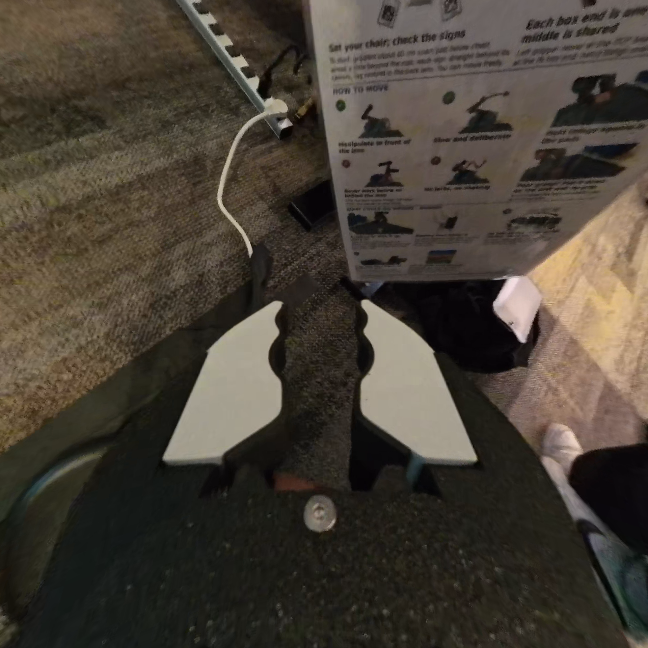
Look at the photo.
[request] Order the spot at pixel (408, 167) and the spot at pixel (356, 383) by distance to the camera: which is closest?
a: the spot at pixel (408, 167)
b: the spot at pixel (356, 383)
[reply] a: the spot at pixel (408, 167)
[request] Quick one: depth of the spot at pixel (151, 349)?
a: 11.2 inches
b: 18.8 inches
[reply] b: 18.8 inches
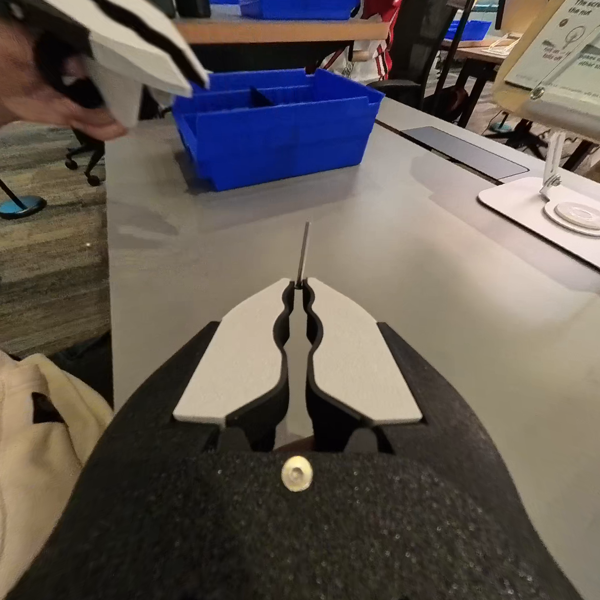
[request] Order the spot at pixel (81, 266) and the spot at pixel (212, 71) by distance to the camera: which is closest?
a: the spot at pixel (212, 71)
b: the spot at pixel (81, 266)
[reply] a: the spot at pixel (212, 71)
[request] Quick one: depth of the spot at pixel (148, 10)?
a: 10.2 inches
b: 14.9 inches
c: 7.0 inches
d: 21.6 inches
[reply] c: 7.0 inches
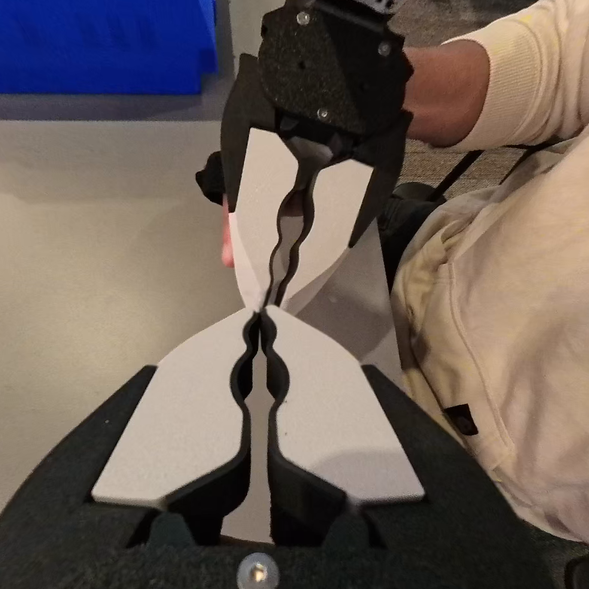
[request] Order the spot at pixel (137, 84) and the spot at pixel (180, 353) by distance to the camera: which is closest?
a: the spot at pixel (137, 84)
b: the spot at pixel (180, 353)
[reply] b: the spot at pixel (180, 353)
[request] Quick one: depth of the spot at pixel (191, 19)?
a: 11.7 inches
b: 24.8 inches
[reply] a: 11.7 inches
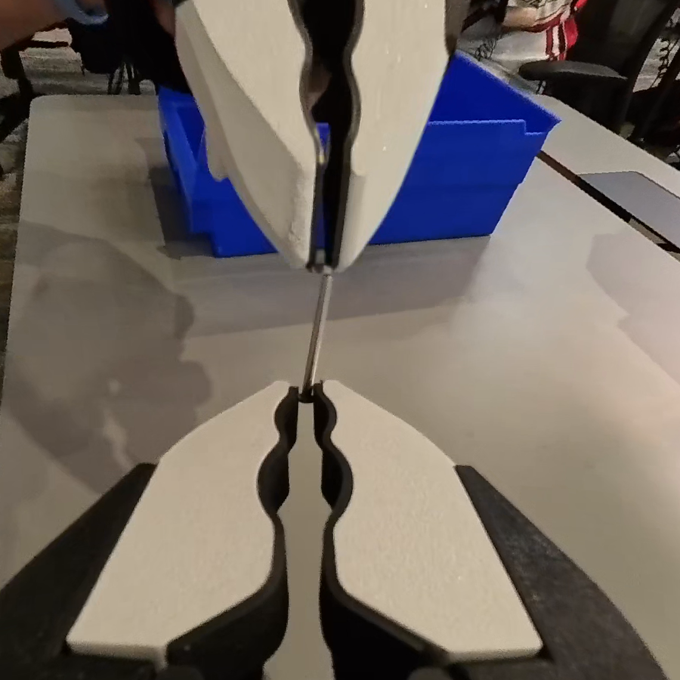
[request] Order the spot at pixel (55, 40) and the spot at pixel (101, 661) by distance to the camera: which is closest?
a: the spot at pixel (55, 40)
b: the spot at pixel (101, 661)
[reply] b: the spot at pixel (101, 661)
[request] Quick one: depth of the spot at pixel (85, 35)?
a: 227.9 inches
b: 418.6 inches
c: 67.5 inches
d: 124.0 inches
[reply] c: 67.5 inches
